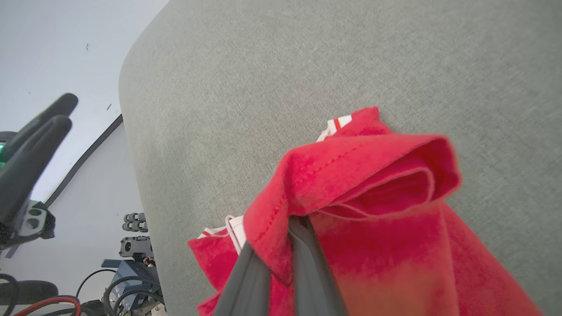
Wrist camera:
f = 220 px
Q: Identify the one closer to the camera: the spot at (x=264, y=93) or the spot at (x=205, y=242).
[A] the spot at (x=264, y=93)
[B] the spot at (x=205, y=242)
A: [B]
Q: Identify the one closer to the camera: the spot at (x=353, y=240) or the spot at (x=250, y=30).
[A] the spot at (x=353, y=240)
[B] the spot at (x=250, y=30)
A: [A]
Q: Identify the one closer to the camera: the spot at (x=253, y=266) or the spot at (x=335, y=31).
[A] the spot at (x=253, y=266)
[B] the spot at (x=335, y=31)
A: [A]
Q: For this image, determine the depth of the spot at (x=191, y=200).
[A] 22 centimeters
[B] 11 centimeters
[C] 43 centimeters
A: [A]
